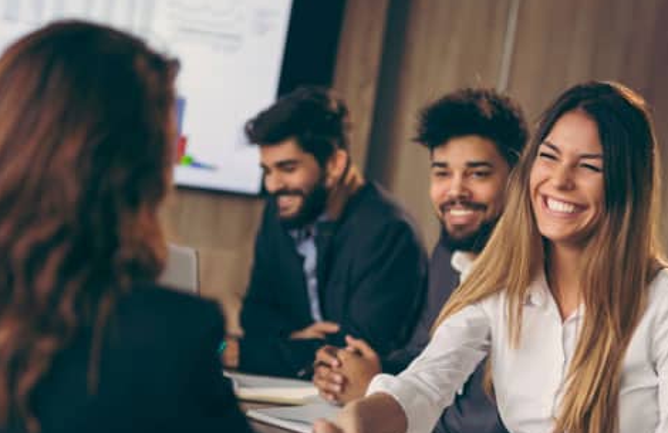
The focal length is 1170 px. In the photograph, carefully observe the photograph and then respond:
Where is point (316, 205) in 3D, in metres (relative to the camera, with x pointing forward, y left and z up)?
(3.57, 0.05, 0.03)

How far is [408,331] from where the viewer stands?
3402mm

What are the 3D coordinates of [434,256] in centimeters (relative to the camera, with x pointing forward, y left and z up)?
(317, -27, -11)

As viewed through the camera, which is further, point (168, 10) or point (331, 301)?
point (168, 10)

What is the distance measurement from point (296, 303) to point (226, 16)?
126 cm

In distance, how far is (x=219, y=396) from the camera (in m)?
1.23

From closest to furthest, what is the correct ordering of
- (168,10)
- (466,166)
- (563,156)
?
(563,156)
(466,166)
(168,10)

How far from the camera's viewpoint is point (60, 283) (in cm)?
113

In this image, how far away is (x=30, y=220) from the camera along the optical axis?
1128 millimetres

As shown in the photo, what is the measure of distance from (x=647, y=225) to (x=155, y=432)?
1.16m

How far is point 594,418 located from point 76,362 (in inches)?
43.8

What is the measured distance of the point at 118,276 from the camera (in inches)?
45.6

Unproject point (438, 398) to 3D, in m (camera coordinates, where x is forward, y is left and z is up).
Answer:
(2.11, -0.19, -0.33)

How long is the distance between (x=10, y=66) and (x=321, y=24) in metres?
3.35

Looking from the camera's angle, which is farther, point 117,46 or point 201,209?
point 201,209

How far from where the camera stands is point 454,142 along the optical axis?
3192mm

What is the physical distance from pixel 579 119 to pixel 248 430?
1.02 m

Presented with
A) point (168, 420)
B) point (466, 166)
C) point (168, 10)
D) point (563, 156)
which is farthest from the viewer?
point (168, 10)

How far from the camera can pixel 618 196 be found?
203 centimetres

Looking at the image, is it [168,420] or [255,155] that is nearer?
[168,420]

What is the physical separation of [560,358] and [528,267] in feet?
0.58

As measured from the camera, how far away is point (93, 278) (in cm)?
115

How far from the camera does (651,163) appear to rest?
80.7 inches
